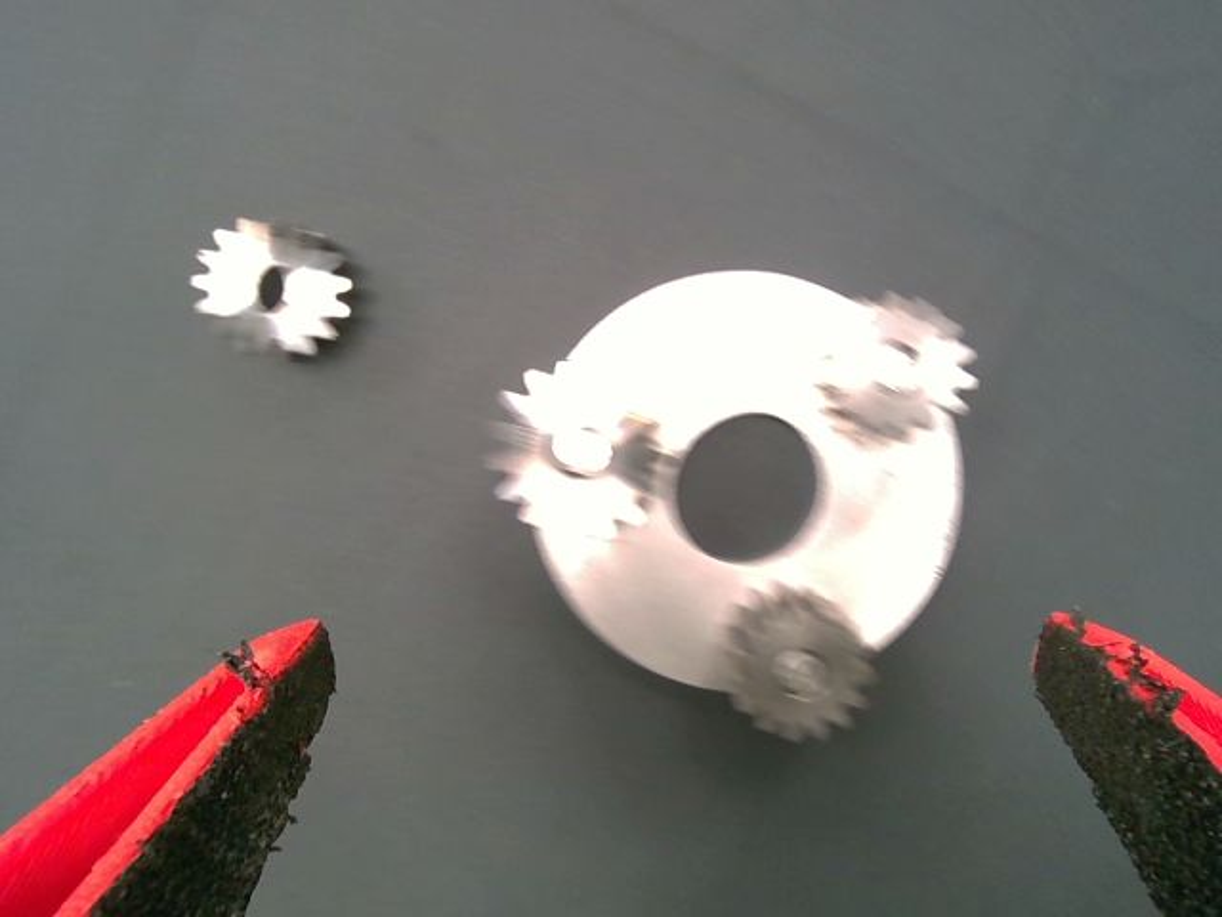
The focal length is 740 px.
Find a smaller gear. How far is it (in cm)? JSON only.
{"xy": [799, 663], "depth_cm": 22.2}
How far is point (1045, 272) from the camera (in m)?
0.248
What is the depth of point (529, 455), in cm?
21.3
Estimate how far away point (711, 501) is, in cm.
24.9
